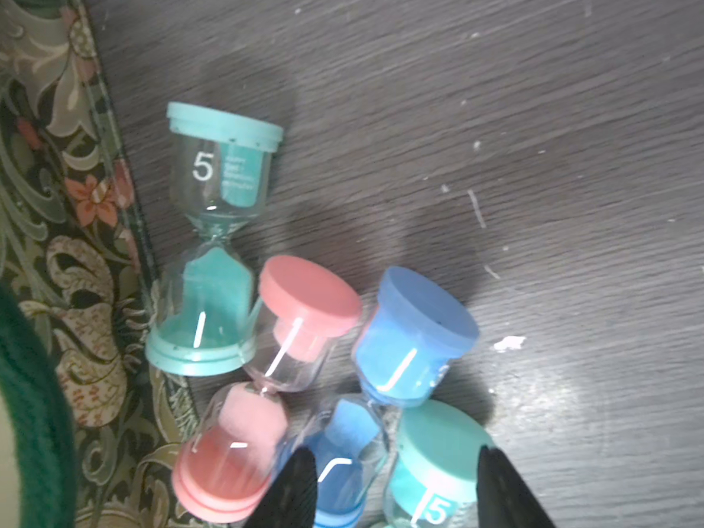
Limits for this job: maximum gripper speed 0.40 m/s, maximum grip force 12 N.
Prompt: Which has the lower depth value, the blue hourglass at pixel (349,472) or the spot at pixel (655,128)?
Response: The spot at pixel (655,128)

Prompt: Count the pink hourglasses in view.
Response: One

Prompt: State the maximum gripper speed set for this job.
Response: 0.40 m/s

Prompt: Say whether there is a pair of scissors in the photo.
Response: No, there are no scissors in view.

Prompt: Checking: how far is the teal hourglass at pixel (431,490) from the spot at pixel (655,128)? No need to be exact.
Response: 15 cm

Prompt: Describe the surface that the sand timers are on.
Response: A dark, wood-grain surface

